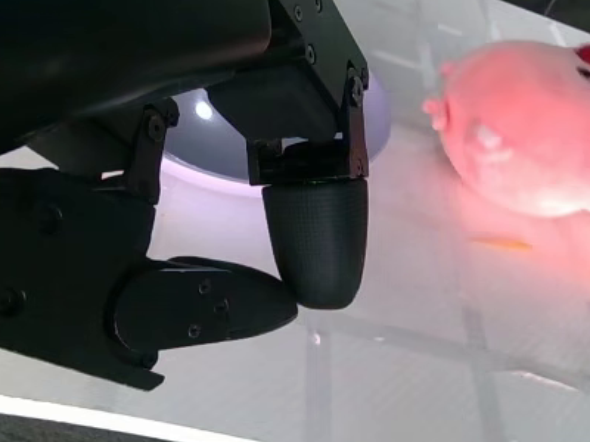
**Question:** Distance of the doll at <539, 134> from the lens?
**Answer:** 31.1 cm

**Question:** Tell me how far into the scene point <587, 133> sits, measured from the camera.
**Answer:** 30.5 cm

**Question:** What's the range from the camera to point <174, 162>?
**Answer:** 29.1 cm

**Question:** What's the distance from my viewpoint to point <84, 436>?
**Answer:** 87.2 cm

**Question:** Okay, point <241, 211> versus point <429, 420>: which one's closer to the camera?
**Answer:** point <429, 420>

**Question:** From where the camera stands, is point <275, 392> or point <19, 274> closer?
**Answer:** point <19, 274>

